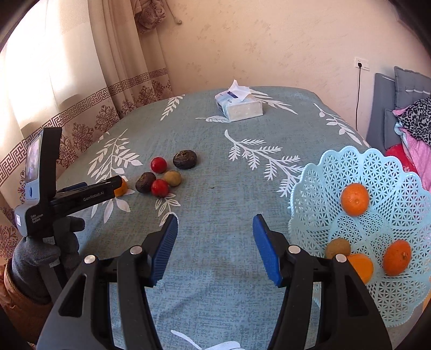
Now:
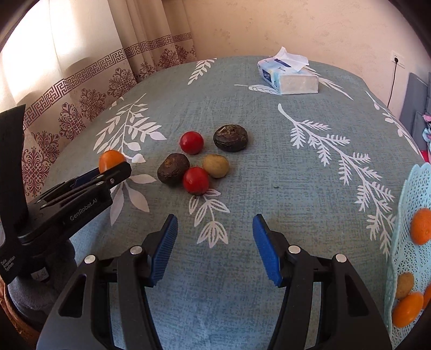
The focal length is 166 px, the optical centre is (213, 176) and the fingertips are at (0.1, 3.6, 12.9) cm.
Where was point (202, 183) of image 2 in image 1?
[163, 189]
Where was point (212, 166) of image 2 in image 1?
[169, 178]
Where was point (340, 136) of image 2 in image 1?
[272, 147]
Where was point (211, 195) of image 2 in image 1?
[169, 197]
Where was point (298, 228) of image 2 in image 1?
[225, 211]
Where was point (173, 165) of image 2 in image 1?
[145, 179]
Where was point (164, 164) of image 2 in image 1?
[139, 179]
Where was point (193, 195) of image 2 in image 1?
[158, 198]
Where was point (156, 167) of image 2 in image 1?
[135, 183]
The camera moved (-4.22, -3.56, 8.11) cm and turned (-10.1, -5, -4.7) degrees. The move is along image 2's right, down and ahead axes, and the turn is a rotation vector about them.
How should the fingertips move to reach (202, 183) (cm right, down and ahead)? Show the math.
In image 1: (163, 189)
Lens distortion: small
Without the rotation = (163, 189) rotated by (10.1, 5, 4.7) degrees = (179, 156)
Parallax in y = 156 − 183 = -27 px
Pixels from centre = 156 − 176 = -20 px
Depth = (focal length × move down − pixels from centre × move ahead) ÷ parallax = (166 × (-3.56) − (-20) × 8.11) ÷ (-27) = (-590.96 − (-162.2)) ÷ (-27) = -428.76 ÷ (-27) = 15.9 cm
Right of the camera = (x − centre x) × depth ÷ focal length = (202 − 213) × 15.9 ÷ 166 = -1.1 cm
Down from the camera = (y − centre y) × depth ÷ focal length = (183 − 176) × 15.9 ÷ 166 = 0.7 cm
From the fingertips = (right, down, depth) − fingertips = (-1.1, 0.7, 15.9) − (0.1, 3.6, 12.9) = (-1.2, -2.9, 3.0) cm
Between the fingers? no
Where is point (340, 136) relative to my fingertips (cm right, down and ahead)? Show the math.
In image 1: (272, 147)
Lens distortion: too large to triangulate
Depth by eye ≈ 17.9 cm
Right of the camera ≈ 17.9 cm
Down from the camera ≈ -5.6 cm
From the fingertips = (right, down, depth) − fingertips = (17.9, -5.6, 17.9) − (0.1, 3.6, 12.9) = (17.8, -9.2, 5.0) cm
Between the fingers? no
